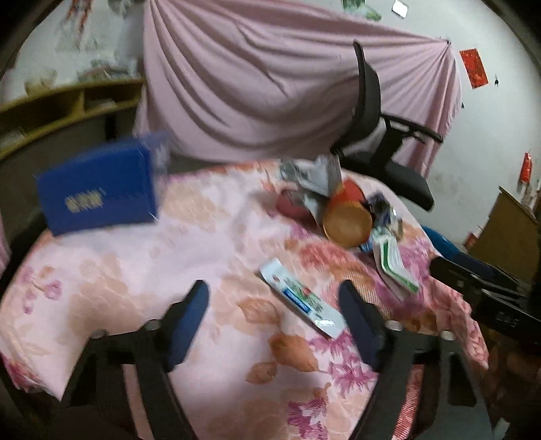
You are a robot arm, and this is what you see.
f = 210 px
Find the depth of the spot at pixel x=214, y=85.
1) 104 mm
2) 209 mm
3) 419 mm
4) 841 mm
4) 841 mm
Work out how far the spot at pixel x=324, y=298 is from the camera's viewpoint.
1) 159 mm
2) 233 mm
1) 159 mm
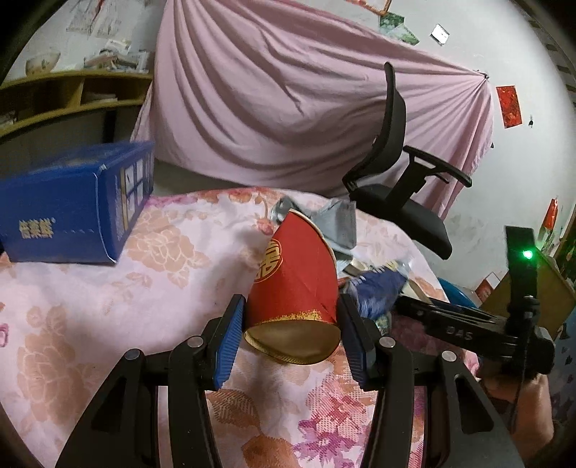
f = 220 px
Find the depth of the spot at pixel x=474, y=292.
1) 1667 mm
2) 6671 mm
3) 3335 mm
1) 1667 mm
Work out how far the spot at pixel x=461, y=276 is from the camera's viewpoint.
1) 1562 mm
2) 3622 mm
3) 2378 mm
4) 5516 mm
1) 1562 mm
